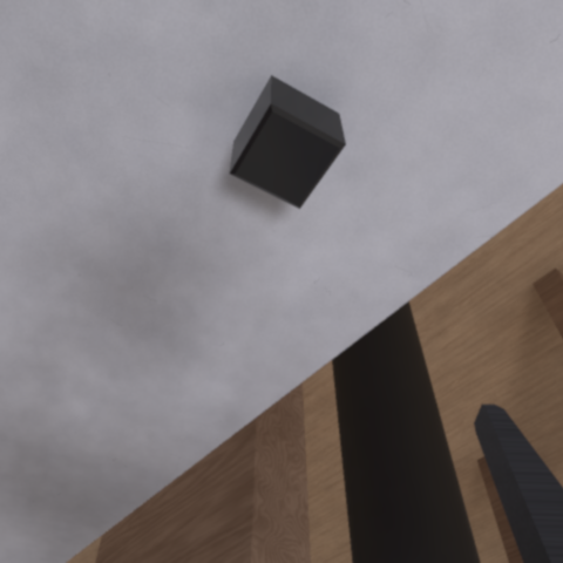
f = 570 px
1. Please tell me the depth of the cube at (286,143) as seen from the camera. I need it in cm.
17.5
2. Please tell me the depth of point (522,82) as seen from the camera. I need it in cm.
18.6
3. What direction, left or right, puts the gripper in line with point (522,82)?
right
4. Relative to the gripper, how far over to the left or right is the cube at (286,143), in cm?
right 2.3
